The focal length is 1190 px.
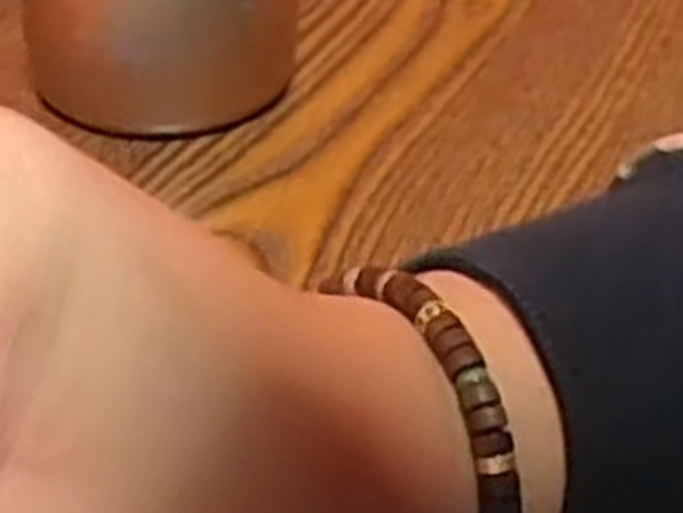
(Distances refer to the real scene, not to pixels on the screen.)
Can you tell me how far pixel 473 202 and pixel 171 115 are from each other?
0.319 ft

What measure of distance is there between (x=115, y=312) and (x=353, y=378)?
3.9 cm

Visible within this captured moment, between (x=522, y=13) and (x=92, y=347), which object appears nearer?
(x=92, y=347)

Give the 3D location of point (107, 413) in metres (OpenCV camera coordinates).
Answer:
(-0.028, 0.019, 0.142)

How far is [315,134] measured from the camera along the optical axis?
38.3cm

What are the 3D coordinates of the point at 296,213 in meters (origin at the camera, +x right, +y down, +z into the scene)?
(-0.013, -0.012, 0.348)

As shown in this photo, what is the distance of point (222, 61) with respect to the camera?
0.37 m

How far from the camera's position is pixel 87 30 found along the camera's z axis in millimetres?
360

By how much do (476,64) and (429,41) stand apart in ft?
0.07

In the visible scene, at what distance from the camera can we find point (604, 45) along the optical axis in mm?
438

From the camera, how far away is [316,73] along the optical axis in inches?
16.33

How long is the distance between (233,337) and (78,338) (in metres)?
0.02

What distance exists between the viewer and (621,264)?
0.23 metres

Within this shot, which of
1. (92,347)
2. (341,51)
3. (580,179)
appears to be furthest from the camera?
(341,51)

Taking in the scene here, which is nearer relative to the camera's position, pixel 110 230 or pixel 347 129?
pixel 110 230

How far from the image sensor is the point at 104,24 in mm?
357

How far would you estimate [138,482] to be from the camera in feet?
0.47

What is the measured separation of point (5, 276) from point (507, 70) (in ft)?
1.01

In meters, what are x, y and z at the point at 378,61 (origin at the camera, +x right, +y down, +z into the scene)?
(0.012, -0.067, 0.421)

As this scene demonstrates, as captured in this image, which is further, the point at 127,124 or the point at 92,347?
the point at 127,124

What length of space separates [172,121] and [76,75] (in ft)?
0.11

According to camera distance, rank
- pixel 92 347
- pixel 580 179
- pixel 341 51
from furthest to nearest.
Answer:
1. pixel 341 51
2. pixel 580 179
3. pixel 92 347

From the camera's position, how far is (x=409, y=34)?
0.44 meters
